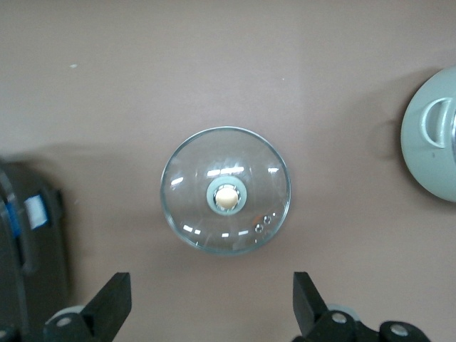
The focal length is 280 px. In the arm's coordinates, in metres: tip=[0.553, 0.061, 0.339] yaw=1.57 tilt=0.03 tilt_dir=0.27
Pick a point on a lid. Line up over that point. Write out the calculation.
Lid: pixel (225, 194)
Going straight down, the gripper lands at: (222, 191)
Offset right in the picture ~ 0.004 m
Offset up in the picture ~ -0.005 m
Picture right, in the arm's axes = (cos(yaw), sin(yaw)) = (cos(1.57), sin(1.57)) = (0.001, 1.000)
Picture up, in the arm's axes = (-sin(yaw), cos(yaw)) = (-1.000, 0.001)
Move = offset right * picture right + offset up * picture up = 0.004 * (0.001, 1.000) + (-0.005) * (-1.000, 0.001) = (0.005, 0.004) m
Goal = tip + move = (0.553, 0.061) + (0.005, 0.004) = (0.558, 0.065) m
Length of the move = sqrt(0.005**2 + 0.004**2) = 0.006 m
Lined up before moving (within 0.02 m)? 0.006 < 0.02, so yes
